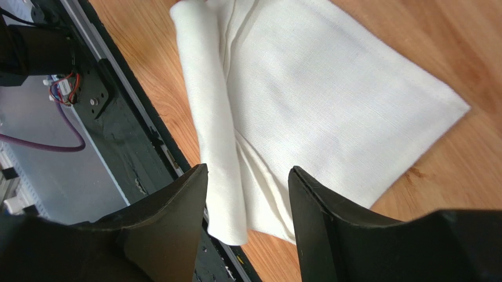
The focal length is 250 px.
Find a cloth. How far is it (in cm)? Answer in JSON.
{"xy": [311, 99], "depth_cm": 21.5}
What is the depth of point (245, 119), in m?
0.254
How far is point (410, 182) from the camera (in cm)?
19.2
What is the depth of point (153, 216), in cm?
7.4
